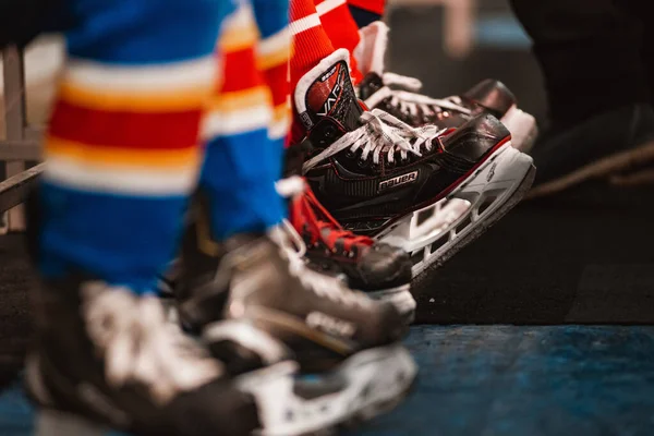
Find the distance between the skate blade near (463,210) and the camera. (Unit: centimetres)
195.2 centimetres
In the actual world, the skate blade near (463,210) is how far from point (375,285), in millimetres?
326 millimetres
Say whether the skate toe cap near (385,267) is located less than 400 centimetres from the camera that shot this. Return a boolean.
true
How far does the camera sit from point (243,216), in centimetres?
141.3 centimetres
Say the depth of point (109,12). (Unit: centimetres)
127.1 centimetres
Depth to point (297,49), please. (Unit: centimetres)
183.0 centimetres
